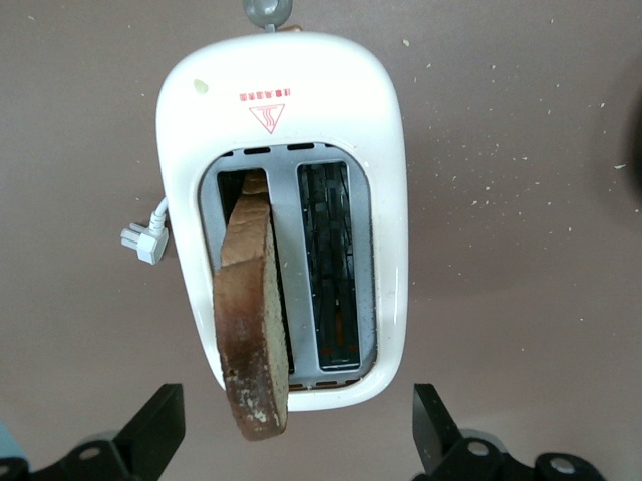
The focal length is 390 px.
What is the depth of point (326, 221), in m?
0.220
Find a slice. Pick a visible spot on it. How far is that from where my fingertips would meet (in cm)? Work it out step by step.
Where the fingertips would meet: at (299, 391), depth ≈ 16.4 cm
Slice: at (248, 318), depth ≈ 15.0 cm
Forward = object depth - fingertip depth = 15.0 - 16.4 = -1.4 cm
Right of the fingertips ≈ -1.9 cm
Down from the fingertips ≈ -3.4 cm
Straight-line distance = sqrt(forward^2 + right^2 + down^2) = sqrt((-1.4)^2 + (-1.9)^2 + (-3.4)^2) = 4.1 cm
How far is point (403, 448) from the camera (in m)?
0.482
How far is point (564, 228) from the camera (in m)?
0.377
